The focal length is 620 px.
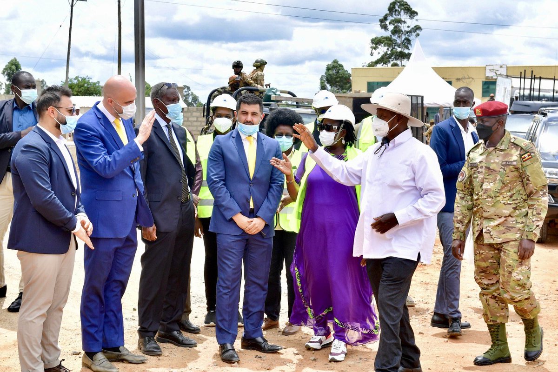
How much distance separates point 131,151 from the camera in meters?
4.93

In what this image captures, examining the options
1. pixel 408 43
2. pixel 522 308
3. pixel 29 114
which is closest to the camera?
pixel 522 308

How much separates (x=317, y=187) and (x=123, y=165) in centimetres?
180

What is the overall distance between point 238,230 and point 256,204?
30cm

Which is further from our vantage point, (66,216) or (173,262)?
(173,262)

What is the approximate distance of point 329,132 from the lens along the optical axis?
5.77 meters

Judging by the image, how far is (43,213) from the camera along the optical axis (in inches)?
178

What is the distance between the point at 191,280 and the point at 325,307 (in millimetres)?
3251

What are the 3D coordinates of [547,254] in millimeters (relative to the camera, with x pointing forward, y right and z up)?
(11000, 4728, -1208)

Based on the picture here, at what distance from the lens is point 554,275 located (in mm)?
9445

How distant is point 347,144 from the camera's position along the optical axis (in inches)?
235

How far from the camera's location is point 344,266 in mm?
5699

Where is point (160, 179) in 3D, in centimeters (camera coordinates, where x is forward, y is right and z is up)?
(571, -108, 6)

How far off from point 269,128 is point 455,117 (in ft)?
6.77

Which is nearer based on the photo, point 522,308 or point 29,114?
point 522,308

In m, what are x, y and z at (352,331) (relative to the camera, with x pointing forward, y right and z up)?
(5.76, 0.68, -1.34)

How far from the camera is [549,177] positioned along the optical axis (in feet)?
37.6

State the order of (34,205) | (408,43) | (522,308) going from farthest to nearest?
(408,43) → (522,308) → (34,205)

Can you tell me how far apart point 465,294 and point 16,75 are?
610 cm

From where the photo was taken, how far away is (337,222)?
18.6 feet

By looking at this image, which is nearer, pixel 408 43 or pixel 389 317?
pixel 389 317

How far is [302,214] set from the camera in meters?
5.92

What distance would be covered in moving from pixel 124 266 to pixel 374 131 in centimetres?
238
